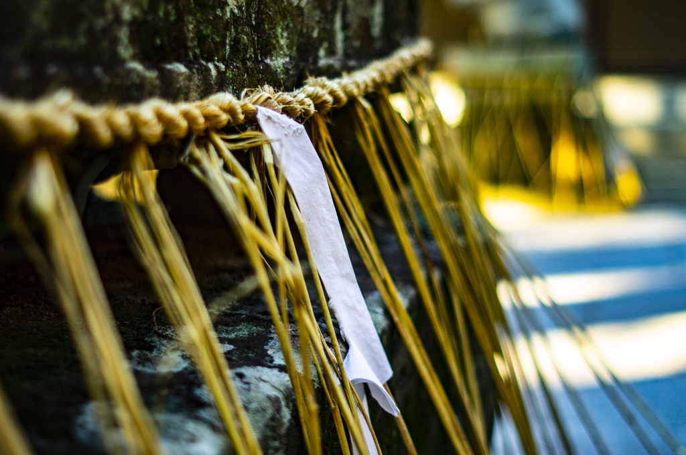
Question: please estimate depth for the white paper streamer at pixel 329,251
[centimeters] Roughly is fine. Write numbers in words.
Answer: forty-seven centimetres

